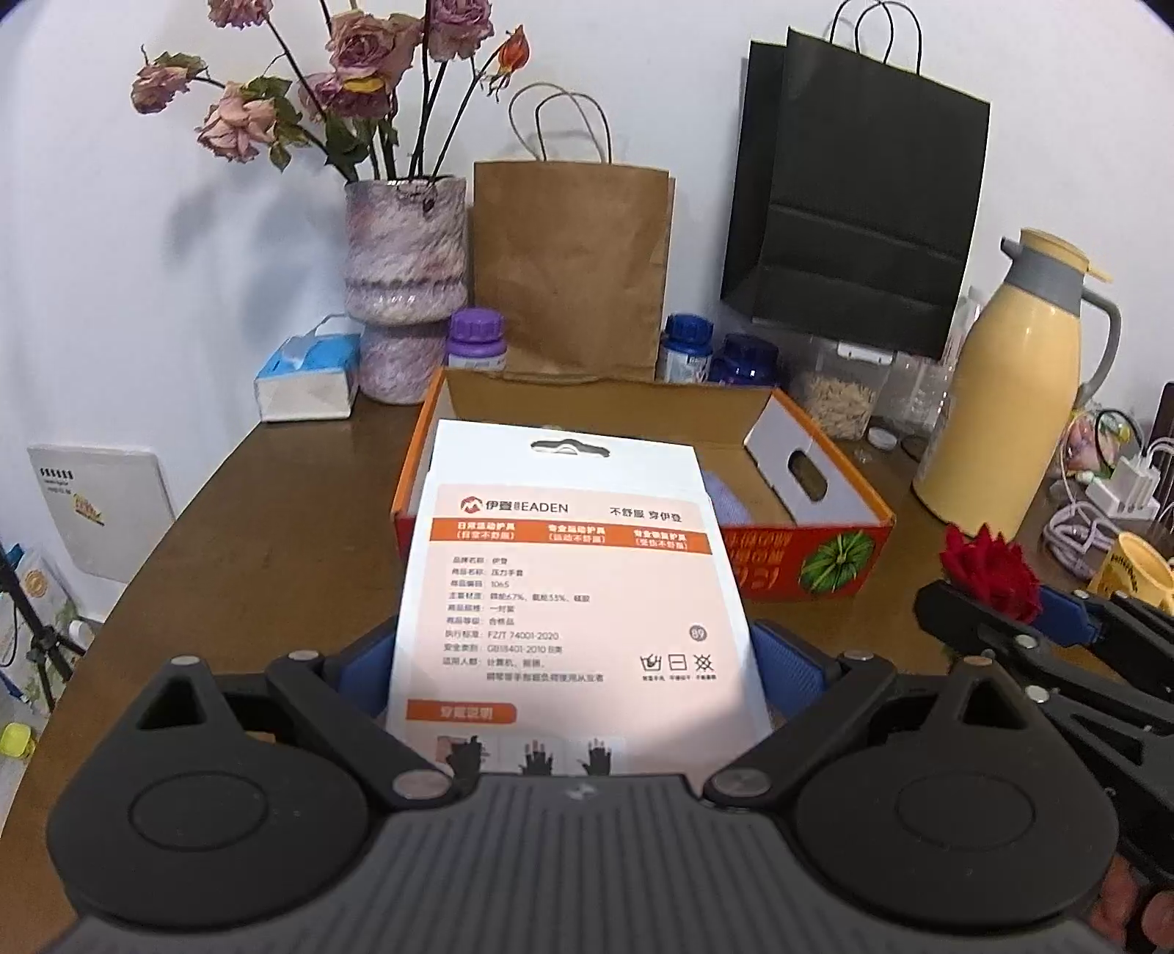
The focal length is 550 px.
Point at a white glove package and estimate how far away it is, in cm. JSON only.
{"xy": [572, 585], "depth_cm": 14.2}
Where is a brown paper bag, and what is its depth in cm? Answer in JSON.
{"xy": [572, 263], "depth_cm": 53.5}
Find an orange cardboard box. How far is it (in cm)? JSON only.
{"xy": [820, 559], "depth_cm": 34.8}
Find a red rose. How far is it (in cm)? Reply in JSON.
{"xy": [985, 568], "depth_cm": 15.0}
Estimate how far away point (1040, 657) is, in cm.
11.3
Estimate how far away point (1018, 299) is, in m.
0.376
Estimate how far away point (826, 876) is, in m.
0.041
